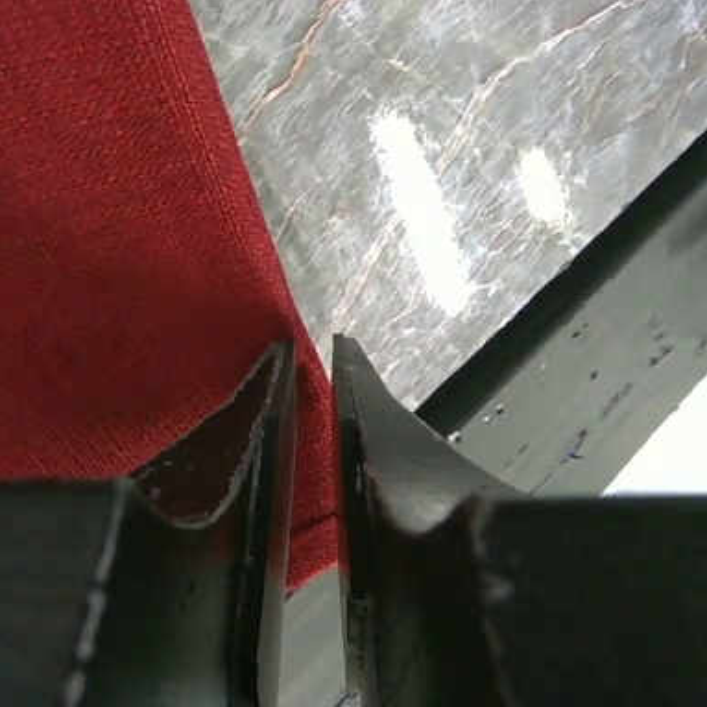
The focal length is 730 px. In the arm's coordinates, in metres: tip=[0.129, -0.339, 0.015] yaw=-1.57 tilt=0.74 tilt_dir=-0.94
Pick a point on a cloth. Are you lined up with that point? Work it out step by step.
Cloth: pixel (2, 264)
Spot straight below the gripper: (296, 346)
Offset right in the picture ≈ -0.053 m
Offset up in the picture ≈ 0.034 m
Picture right, in the arm's axes = (cos(yaw), sin(yaw)) = (cos(-1.57), sin(-1.57)) = (0.001, -1.000)
Picture up, in the arm's axes = (-sin(yaw), cos(yaw)) = (1.000, 0.001)
Move = offset right * picture right + offset up * picture up = -0.053 * (0.001, -1.000) + 0.034 * (1.000, 0.001) = (0.034, 0.053) m
Target = tip + move = (0.129, -0.339) + (0.034, 0.053) = (0.163, -0.286) m
Distance to move = sqrt(0.034^2 + 0.053^2) = 0.063 m
Lined up (within 0.02 m)? 0.063 >= 0.02, so no
